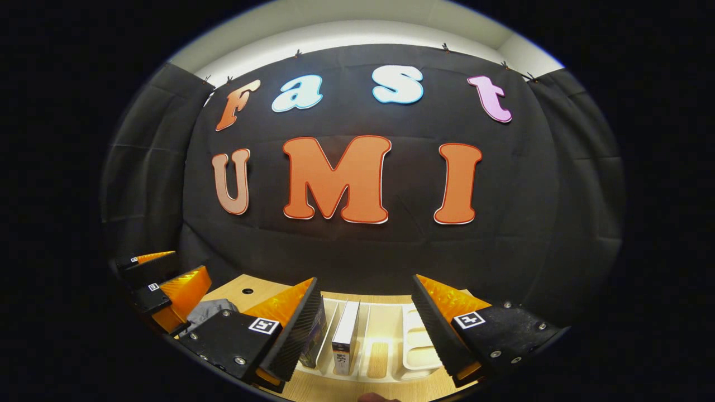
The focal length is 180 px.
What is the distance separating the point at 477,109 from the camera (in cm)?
47.4

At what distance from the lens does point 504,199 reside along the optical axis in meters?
0.531

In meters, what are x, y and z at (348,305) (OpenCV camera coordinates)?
(-0.020, 0.233, 0.317)

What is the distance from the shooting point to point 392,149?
0.530 m

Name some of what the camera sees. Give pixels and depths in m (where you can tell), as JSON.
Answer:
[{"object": "rack", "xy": [416, 346]}, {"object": "white-spined book", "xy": [345, 338], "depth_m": 0.213}, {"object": "darker book", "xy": [315, 340]}]

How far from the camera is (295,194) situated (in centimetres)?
58.6

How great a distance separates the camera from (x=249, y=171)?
59.4cm

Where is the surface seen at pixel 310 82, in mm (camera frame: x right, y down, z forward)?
(-191, -553, 530)

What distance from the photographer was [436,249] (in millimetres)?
595

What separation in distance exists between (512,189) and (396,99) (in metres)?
0.596

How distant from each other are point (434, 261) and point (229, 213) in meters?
0.892

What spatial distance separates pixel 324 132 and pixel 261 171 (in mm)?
286

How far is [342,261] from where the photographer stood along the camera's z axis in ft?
2.116

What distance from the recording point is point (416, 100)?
0.498 m

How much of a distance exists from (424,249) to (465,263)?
0.215m
